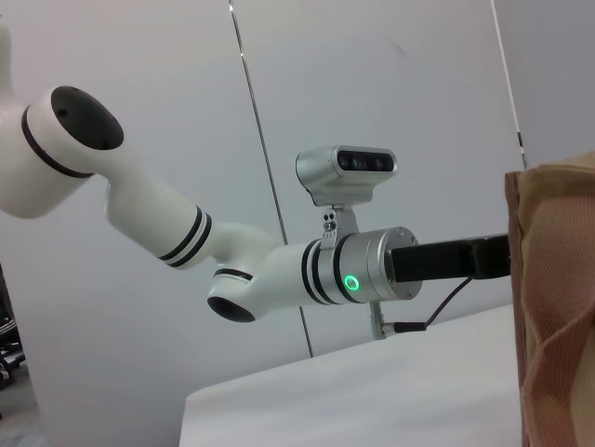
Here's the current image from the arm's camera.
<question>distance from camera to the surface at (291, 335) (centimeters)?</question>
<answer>85.6</answer>
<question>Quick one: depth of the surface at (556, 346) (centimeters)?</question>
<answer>27.4</answer>
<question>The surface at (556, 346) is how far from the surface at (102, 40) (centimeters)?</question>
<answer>74.7</answer>
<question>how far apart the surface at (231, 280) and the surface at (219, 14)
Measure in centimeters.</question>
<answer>45.8</answer>
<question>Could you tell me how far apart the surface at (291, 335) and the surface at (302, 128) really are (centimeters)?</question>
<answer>31.6</answer>
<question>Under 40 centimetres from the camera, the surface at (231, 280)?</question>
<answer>Nope.</answer>
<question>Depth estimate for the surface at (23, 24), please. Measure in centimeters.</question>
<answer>79.5</answer>
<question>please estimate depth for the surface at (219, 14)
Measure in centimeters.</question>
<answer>83.3</answer>
